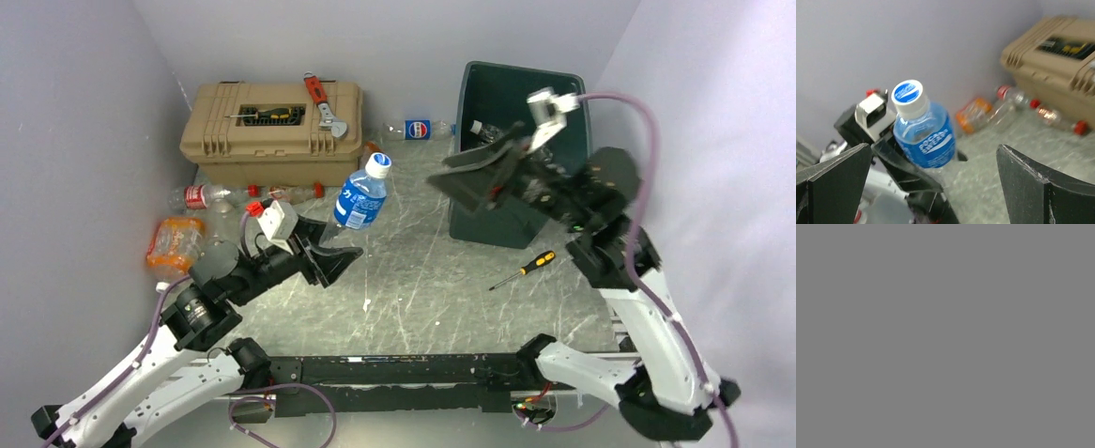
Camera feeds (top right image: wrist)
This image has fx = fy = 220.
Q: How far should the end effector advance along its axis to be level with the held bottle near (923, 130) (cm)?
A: Around 5.5 cm forward.
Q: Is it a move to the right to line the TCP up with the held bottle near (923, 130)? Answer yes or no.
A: no
